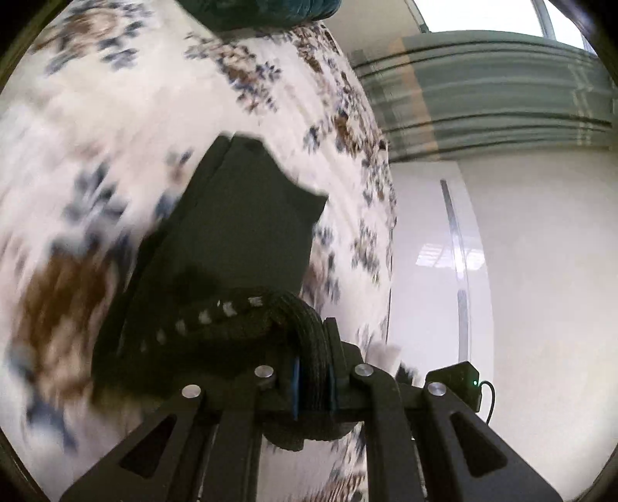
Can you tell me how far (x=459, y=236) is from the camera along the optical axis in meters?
1.05

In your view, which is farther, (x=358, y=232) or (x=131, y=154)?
(x=358, y=232)

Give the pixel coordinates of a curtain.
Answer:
[486,92]

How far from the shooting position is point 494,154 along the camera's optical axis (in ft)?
3.92

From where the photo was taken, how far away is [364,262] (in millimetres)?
683

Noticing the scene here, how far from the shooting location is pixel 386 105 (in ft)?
3.93

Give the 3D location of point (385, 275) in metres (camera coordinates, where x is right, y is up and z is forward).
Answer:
(0.280, -0.057, 0.870)

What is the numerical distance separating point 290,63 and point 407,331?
3.411ft

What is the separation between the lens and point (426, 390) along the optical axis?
0.216ft

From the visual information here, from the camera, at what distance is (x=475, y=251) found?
3.222ft

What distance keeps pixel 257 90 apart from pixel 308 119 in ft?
0.56

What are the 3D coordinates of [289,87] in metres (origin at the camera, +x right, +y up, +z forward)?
(-0.052, 0.387, 0.424)

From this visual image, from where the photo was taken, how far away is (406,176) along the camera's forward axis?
4.531ft

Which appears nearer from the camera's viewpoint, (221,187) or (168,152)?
(168,152)

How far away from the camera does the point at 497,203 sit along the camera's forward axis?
1.04 m

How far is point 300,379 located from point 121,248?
0.20m

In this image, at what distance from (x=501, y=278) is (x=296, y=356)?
120.0 centimetres

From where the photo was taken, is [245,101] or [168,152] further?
[245,101]
